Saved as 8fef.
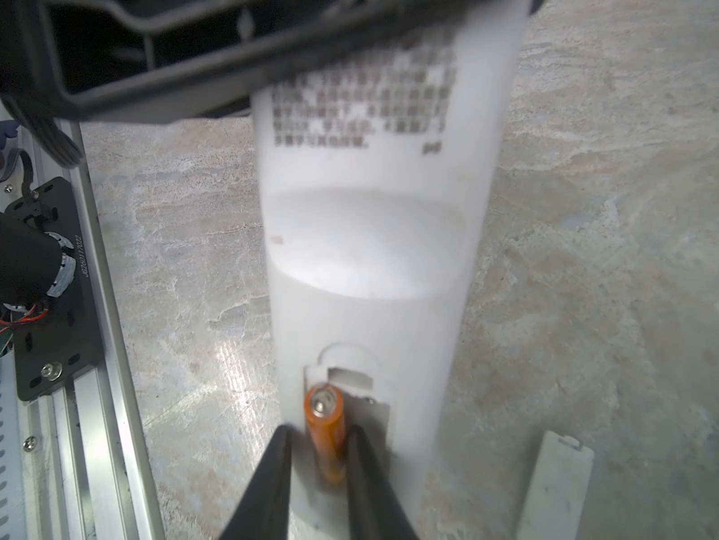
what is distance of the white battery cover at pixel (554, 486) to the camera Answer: Estimated at 0.182 m.
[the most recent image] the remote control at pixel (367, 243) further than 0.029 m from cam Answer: yes
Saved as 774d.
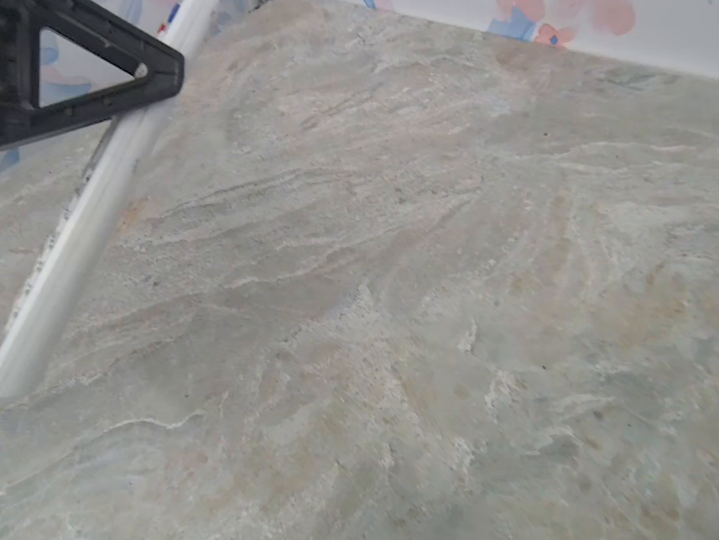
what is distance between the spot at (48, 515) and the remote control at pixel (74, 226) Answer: About 0.195 m.
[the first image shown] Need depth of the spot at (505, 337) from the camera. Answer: The camera is 0.215 m from the spot at (505, 337).
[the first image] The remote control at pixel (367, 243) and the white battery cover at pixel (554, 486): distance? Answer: Roughly 0.196 m in a straight line.
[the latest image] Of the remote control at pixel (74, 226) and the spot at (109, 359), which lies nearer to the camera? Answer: Going with the remote control at pixel (74, 226).
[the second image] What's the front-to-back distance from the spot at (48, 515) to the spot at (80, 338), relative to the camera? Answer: Approximately 0.092 m.
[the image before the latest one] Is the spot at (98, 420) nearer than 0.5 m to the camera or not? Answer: yes
